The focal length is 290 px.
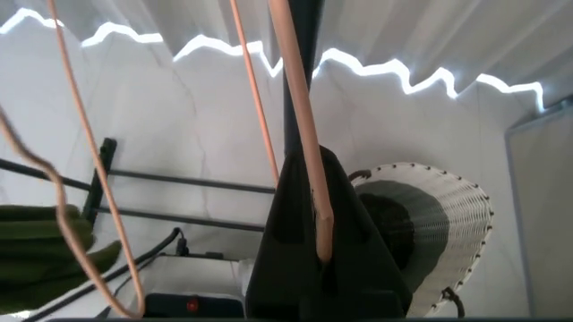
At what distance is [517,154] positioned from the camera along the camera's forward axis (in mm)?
1121

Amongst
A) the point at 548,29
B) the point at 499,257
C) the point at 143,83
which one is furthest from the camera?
the point at 143,83

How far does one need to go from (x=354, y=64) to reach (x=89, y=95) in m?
1.111

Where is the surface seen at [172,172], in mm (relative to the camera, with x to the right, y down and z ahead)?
(-433, 36, 1125)

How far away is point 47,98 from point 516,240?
1928 mm

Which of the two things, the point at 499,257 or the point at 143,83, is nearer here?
the point at 499,257

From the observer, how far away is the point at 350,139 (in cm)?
116.7

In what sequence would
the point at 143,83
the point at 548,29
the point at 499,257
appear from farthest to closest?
1. the point at 143,83
2. the point at 499,257
3. the point at 548,29

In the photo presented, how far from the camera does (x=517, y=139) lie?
1132 millimetres

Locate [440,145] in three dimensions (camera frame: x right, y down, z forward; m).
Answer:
(0.631, -0.071, 1.165)

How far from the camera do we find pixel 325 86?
3.995 ft

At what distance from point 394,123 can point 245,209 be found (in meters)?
0.687

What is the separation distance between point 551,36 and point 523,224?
0.648 metres

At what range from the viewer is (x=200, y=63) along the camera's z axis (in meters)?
1.233

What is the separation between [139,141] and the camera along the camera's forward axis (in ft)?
3.790

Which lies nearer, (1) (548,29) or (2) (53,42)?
(1) (548,29)

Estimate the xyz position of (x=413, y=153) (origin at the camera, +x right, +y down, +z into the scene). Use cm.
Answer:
(51.5, -3.8, 115.8)

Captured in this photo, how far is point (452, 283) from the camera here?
626 millimetres

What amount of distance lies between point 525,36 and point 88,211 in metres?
1.571

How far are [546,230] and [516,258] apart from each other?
14.2 cm

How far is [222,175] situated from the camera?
1.123m

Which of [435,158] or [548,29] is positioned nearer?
[548,29]

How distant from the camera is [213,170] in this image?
1.128m
